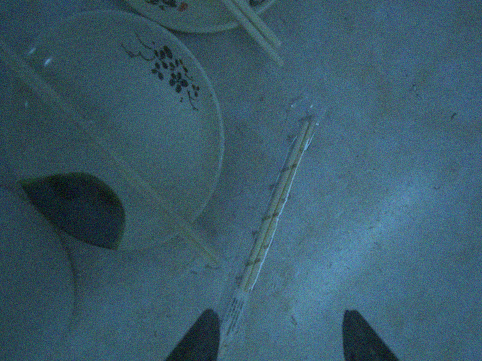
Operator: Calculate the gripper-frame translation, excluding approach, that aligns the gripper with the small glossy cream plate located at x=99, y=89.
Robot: 4.8 in to the left / 2.9 in up
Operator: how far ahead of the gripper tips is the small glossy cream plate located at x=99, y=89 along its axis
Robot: 4.3 in
